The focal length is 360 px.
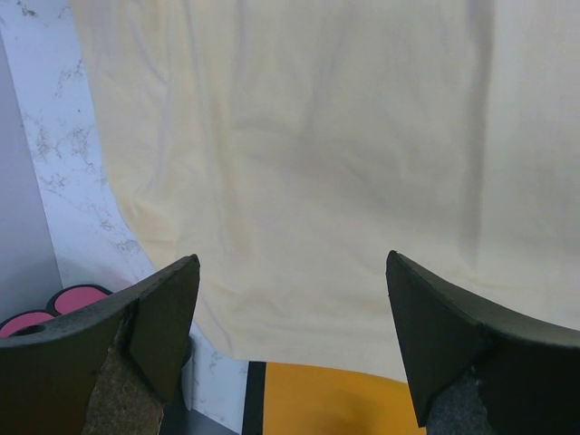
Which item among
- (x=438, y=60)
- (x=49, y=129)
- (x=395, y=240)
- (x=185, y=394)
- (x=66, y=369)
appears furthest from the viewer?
(x=185, y=394)

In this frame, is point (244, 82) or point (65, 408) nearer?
point (65, 408)

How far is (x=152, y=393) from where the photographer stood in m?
0.10

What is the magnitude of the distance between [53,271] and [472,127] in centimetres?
53.6

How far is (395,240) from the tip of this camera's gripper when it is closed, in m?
0.13

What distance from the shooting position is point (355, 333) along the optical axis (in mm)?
306

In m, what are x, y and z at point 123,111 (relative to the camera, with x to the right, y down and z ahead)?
(-0.162, -0.102, 0.333)

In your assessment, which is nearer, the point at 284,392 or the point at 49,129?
the point at 284,392

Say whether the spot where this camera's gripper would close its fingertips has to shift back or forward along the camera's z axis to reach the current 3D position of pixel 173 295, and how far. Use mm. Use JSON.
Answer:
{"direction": "back", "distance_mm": 32}

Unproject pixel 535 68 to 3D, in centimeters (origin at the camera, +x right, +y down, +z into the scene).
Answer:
(12.9, -8.1, 18.8)

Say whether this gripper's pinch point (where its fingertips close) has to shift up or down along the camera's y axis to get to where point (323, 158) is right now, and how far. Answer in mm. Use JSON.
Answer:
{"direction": "up", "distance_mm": 63}

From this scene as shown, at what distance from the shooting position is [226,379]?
1.352 feet

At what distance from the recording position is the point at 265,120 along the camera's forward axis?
0.27 meters

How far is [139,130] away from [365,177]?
8.64 inches

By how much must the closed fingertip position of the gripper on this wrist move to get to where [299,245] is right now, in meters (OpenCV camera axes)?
(0.005, 0.004, 0.150)

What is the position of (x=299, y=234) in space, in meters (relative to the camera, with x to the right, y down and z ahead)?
(0.004, 0.013, 0.296)

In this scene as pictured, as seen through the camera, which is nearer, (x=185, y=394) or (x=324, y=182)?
(x=324, y=182)

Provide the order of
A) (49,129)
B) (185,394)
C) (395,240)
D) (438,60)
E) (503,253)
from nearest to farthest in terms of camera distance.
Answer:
(438,60)
(503,253)
(395,240)
(49,129)
(185,394)

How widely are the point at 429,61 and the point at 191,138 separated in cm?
19.8

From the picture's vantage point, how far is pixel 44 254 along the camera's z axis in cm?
47.2

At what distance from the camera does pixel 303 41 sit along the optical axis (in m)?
0.24

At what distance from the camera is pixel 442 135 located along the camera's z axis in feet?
0.73

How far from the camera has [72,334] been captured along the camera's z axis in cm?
7.0

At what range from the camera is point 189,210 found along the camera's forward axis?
1.120 feet

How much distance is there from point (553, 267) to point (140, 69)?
1.142ft

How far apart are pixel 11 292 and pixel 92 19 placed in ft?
1.15

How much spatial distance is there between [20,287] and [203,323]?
0.26 metres
